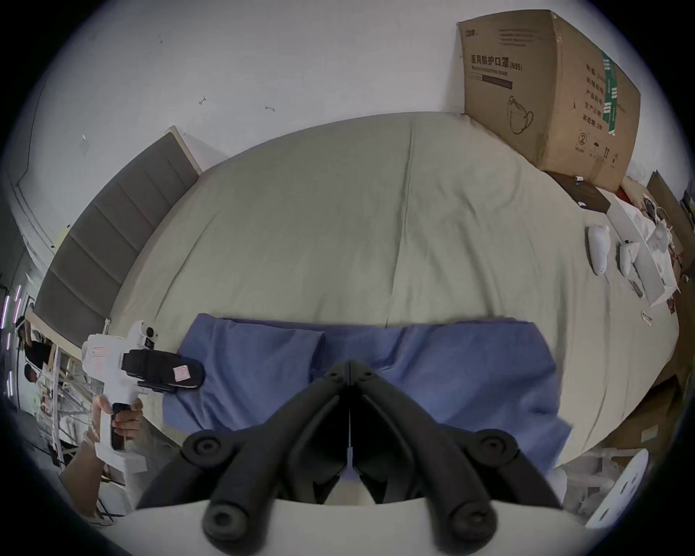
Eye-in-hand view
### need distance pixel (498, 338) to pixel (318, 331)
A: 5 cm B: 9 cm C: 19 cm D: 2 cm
C

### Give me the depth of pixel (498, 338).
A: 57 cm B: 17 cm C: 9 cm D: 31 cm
B

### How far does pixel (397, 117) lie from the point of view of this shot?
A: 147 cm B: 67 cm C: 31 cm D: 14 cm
B

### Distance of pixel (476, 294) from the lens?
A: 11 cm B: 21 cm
B

